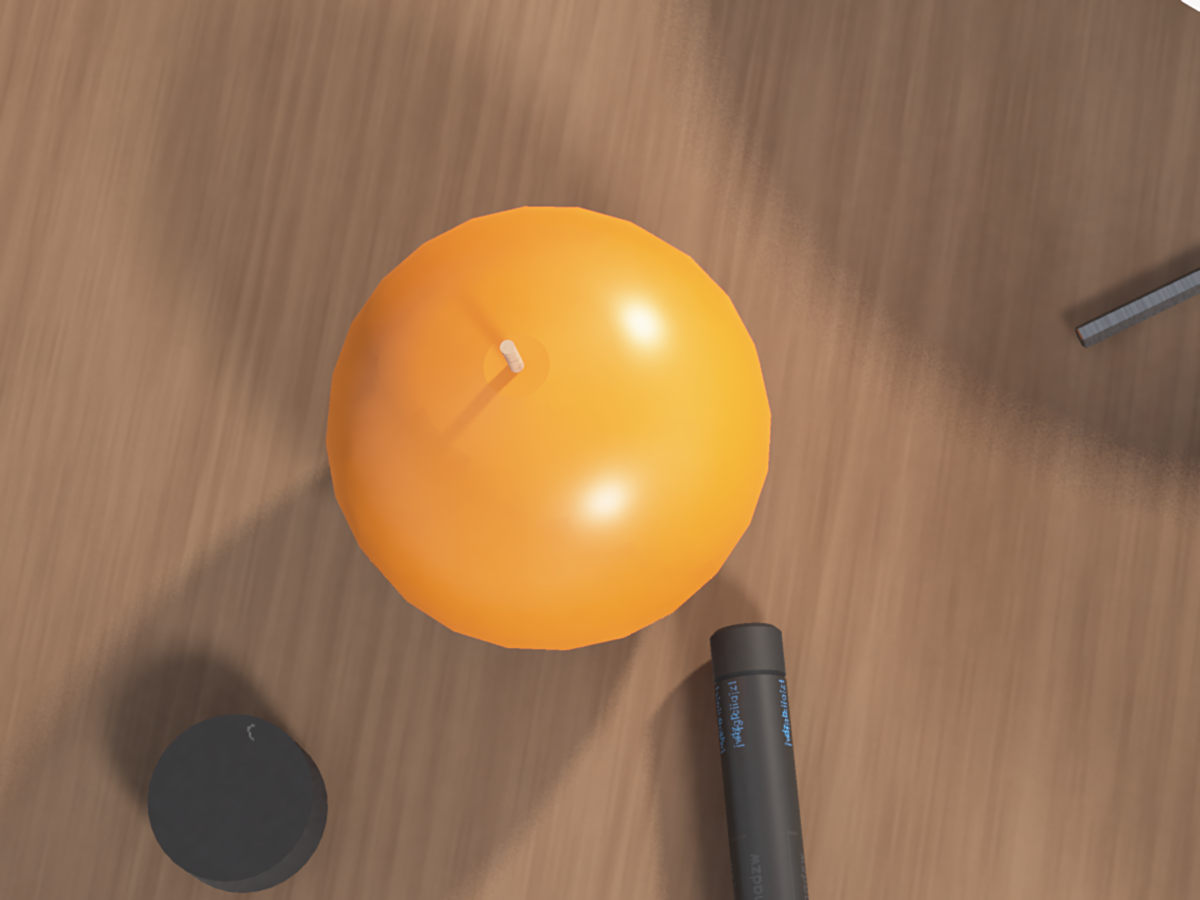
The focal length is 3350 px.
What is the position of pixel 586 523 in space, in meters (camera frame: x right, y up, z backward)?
(-0.002, -0.013, -0.576)

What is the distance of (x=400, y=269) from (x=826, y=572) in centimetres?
10.2

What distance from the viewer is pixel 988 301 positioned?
0.647 m

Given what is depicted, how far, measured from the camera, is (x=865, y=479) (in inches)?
25.19

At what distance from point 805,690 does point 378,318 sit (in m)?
0.110

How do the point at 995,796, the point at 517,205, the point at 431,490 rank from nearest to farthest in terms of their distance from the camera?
1. the point at 431,490
2. the point at 995,796
3. the point at 517,205

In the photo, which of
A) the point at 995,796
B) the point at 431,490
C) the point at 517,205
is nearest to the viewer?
the point at 431,490

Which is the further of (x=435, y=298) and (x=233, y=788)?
(x=233, y=788)

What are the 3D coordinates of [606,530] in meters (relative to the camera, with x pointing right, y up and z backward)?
(0.001, -0.014, -0.578)

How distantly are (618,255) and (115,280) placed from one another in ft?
0.427

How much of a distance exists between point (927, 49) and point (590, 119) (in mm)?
68

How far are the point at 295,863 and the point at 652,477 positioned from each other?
110 millimetres

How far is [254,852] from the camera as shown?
0.621 m

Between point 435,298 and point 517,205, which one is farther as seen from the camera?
point 517,205

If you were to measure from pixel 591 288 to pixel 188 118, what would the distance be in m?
0.134

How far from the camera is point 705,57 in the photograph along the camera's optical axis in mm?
669

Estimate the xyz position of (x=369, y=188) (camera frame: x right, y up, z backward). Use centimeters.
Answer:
(-4.6, 5.2, -67.1)

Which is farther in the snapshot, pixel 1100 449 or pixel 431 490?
pixel 1100 449

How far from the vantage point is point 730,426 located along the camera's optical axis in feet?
1.928

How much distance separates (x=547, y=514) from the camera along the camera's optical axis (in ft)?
1.887

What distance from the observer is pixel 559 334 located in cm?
57.8

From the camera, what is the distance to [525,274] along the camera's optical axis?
0.584 meters

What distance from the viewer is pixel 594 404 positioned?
574 mm
